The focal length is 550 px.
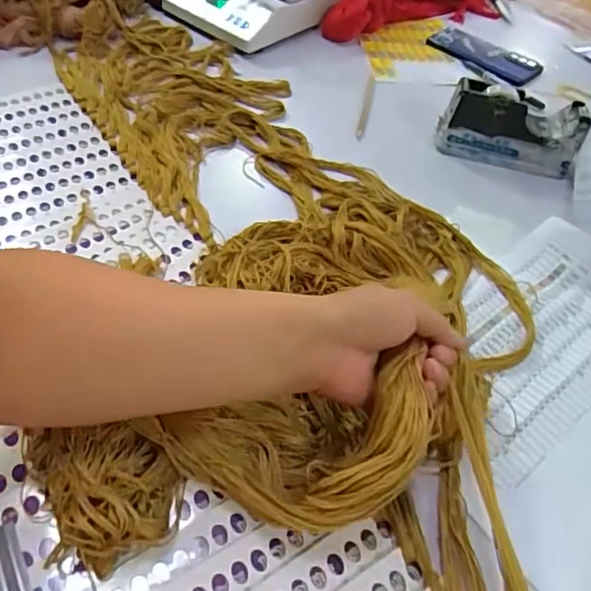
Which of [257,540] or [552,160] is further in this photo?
[552,160]

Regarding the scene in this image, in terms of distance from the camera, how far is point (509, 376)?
477mm

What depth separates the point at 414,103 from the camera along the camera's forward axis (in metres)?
0.756

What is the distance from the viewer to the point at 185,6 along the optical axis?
76.8cm

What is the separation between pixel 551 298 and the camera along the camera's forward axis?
531 millimetres

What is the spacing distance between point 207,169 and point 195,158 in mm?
20

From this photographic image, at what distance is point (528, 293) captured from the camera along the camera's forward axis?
0.529 meters

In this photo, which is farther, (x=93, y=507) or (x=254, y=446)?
(x=254, y=446)

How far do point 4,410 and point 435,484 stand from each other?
288mm

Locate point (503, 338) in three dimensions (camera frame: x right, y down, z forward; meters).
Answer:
(0.176, 0.033, 0.500)

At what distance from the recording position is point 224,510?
38.3cm

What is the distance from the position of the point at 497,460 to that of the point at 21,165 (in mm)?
513

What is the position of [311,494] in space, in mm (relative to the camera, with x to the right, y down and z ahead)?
(8, 117, 356)

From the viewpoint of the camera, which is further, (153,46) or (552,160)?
(153,46)

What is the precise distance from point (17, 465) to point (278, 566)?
0.183 m

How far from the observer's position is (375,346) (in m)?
0.372

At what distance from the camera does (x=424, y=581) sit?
1.239 ft

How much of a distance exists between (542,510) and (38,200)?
49.3 cm

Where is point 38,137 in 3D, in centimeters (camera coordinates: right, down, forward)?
(-28.4, -17.4, 57.5)

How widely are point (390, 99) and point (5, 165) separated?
50.0 cm

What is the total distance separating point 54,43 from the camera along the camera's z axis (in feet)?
2.315

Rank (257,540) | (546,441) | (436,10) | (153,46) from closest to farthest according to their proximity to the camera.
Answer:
(257,540) → (546,441) → (153,46) → (436,10)

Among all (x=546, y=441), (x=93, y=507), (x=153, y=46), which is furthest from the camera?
(x=153, y=46)
